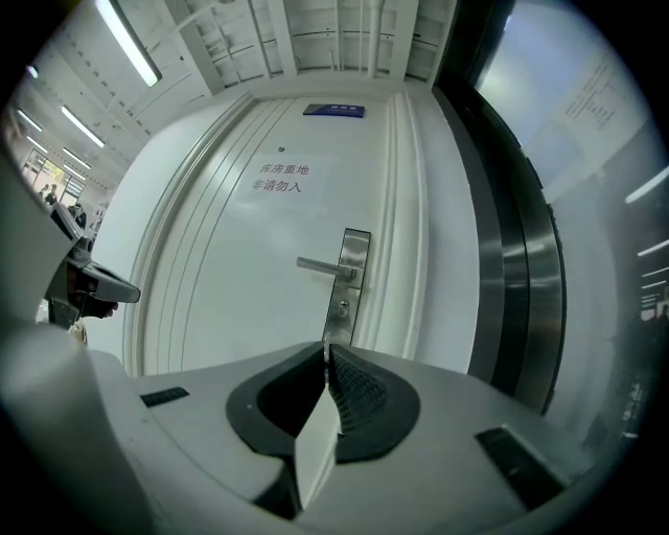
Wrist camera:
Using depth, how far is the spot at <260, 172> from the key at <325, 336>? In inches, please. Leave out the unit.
23.1
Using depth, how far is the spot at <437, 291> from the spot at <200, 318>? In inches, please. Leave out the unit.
26.1
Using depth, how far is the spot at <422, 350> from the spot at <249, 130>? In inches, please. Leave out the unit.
44.4
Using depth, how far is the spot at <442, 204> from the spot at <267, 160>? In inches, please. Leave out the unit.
25.1
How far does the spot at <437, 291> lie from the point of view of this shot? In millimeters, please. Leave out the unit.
343
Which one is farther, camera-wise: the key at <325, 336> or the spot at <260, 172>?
spot at <260, 172>
